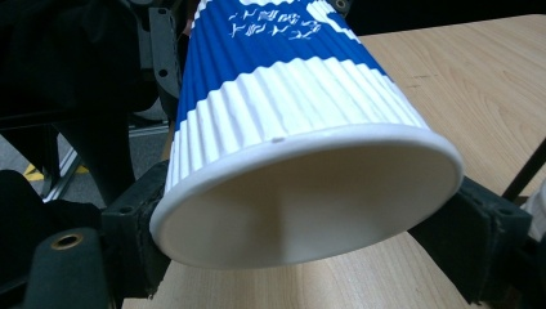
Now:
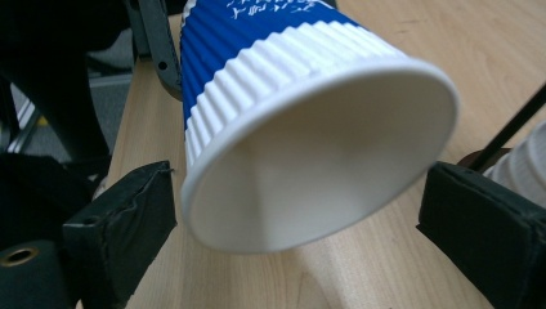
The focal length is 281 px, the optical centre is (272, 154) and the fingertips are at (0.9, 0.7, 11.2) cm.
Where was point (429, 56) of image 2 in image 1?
[442, 107]
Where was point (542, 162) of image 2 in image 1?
out of view
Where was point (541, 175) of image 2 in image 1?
out of view
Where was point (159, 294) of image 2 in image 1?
out of view
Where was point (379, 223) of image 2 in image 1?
[401, 271]
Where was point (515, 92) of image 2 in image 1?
[531, 139]
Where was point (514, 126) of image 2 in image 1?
[528, 174]
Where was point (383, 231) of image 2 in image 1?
[406, 281]
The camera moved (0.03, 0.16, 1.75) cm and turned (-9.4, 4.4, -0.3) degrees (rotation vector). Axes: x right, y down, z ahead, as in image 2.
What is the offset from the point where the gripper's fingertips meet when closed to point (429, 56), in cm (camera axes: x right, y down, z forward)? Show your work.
Match in image 1: (442, 107)
Lens distortion: small
Corrected for the turn = (442, 107) rotated by (9.4, -4.4, 0.3) degrees = (420, 62)
Parallax in x = 420 - 429 = -9 px, too small to triangulate
Depth: about 28.8 cm
Right of the camera: about 16.3 cm
Down from the camera: about -10.2 cm
From the fingertips = (right, down, depth) - fingertips = (16.3, -10.2, 28.8) - (0.9, 0.7, 11.2) = (15.4, -10.9, 17.6) cm
Would closing now pinch that exact spot? no
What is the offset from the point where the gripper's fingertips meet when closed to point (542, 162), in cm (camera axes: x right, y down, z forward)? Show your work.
Match in image 1: out of view, so can't triangulate
Depth: about 13.1 cm
Right of the camera = (x - centre x) * depth / focal length = (542 - 272) * 13.1 / 281 = 12.6 cm
Down from the camera = (y - centre y) * depth / focal length = (162 - 154) * 13.1 / 281 = 0.4 cm
From the fingertips = (right, down, depth) - fingertips = (12.6, 0.4, 13.1) - (0.9, 0.7, 11.2) = (11.7, -0.3, 1.9) cm
Would closing now pinch that exact spot? no
